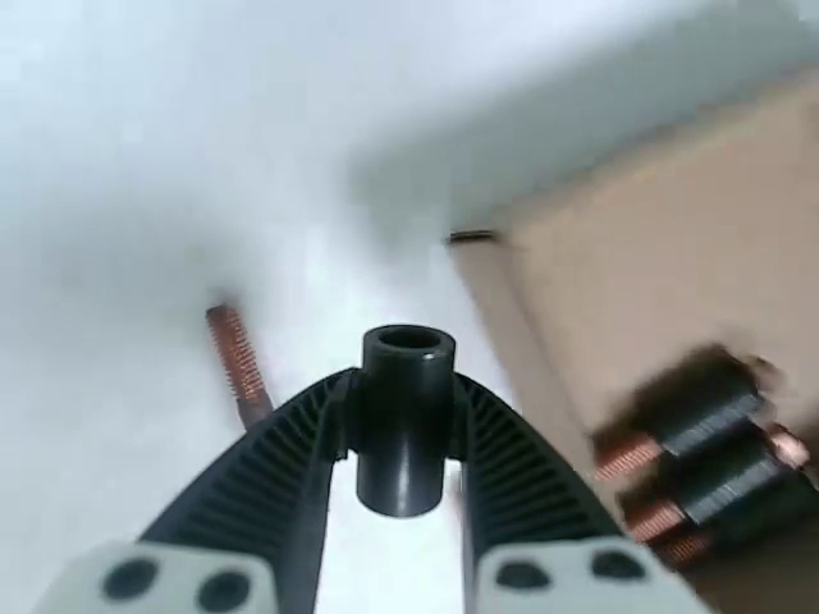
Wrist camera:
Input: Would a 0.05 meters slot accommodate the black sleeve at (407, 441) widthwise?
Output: yes
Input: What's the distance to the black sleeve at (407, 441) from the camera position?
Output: 12 centimeters
